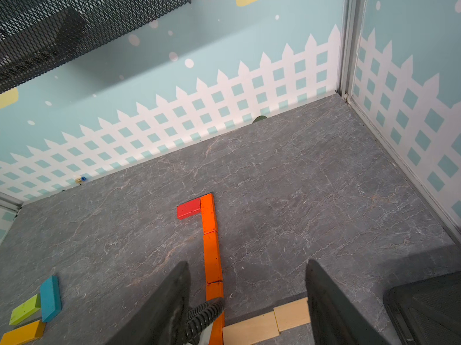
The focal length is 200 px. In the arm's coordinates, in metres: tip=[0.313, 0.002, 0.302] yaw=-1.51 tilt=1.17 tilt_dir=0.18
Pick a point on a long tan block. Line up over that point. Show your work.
Long tan block: pixel (292, 314)
Going straight down, the gripper lands at: (297, 320)
Gap right in the picture ≈ -0.007 m
Gap up in the picture ≈ 0.006 m
Picture right, in the arm's axes = (cos(yaw), sin(yaw)) = (cos(-1.51), sin(-1.51)) = (0.061, -0.998)
Picture up, in the arm's axes = (-sin(yaw), cos(yaw)) = (0.998, 0.061)
Move = gap right × picture right + gap up × picture up = -0.007 × (0.061, -0.998) + 0.006 × (0.998, 0.061) = (0.006, 0.007) m
Target = tip + move = (0.313, 0.002) + (0.006, 0.007) = (0.319, 0.009) m
Distance to move = √(0.006² + 0.007²) = 0.009 m
Lined up before the move (within 0.02 m)? 0.009 < 0.02, so yes
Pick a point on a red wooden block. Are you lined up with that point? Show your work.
Red wooden block: pixel (189, 208)
Going straight down, the gripper lands at: (297, 320)
Gap right in the picture ≈ -0.226 m
Gap up in the picture ≈ 0.204 m
Picture right, in the arm's axes = (cos(yaw), sin(yaw)) = (cos(-1.51), sin(-1.51)) = (0.061, -0.998)
Picture up, in the arm's axes = (-sin(yaw), cos(yaw)) = (0.998, 0.061)
Move = gap right × picture right + gap up × picture up = -0.226 × (0.061, -0.998) + 0.204 × (0.998, 0.061) = (0.190, 0.238) m
Target = tip + move = (0.313, 0.002) + (0.190, 0.238) = (0.503, 0.240) m
Distance to move = √(0.190² + 0.238²) = 0.305 m
Lined up (within 0.02 m)? 0.305 ≥ 0.02, so no
